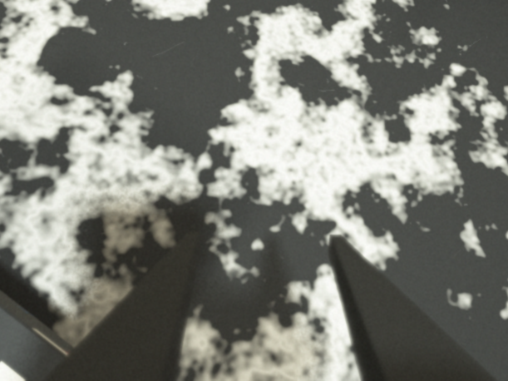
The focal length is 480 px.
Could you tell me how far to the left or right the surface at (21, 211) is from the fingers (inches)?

3.7 left

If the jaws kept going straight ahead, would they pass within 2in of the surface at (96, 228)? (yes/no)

no

